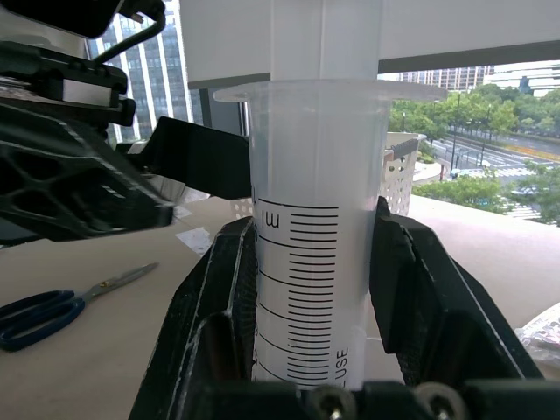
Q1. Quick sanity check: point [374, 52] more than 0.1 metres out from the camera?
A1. Nope

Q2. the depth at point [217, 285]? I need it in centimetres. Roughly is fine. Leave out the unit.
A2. 7

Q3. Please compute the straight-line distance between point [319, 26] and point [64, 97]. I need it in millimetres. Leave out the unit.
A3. 90

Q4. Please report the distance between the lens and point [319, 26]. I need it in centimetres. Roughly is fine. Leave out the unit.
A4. 8

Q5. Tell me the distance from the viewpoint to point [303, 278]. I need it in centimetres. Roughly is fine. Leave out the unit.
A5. 9

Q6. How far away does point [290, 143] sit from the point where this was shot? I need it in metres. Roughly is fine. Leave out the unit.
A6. 0.08

